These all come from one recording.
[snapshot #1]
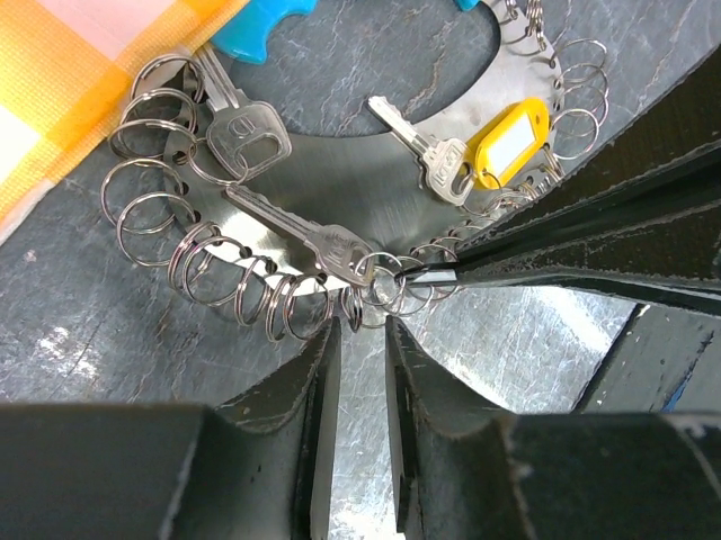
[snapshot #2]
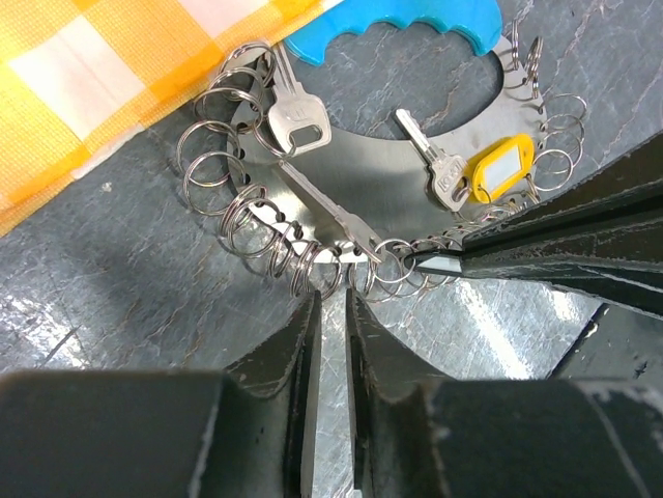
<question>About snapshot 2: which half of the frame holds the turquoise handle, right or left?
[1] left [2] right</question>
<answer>2</answer>
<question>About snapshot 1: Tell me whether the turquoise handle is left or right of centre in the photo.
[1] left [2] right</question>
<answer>1</answer>
